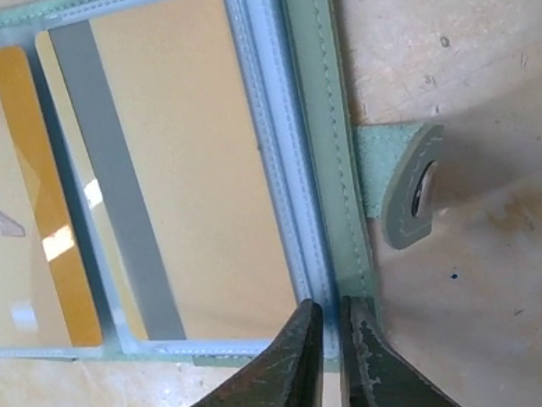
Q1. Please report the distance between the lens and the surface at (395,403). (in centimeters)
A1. From where the picture was taken, the surface at (395,403) is about 8.0 centimeters away.

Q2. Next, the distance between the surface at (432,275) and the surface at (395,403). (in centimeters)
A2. Measured in 3D, the distance from the surface at (432,275) to the surface at (395,403) is 6.4 centimeters.

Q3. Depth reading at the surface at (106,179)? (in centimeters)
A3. The camera sees the surface at (106,179) at a depth of 16.1 centimeters.

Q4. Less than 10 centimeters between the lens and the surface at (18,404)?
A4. no

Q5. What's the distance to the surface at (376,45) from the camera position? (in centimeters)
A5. In camera coordinates, the surface at (376,45) has a depth of 13.1 centimeters.

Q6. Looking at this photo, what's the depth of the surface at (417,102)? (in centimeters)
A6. Relative to the camera, the surface at (417,102) sits at a depth of 13.0 centimeters.

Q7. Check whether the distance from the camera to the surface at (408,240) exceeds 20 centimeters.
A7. no

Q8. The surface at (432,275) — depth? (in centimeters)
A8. From the viewpoint of this photo, the surface at (432,275) is 13.9 centimeters away.

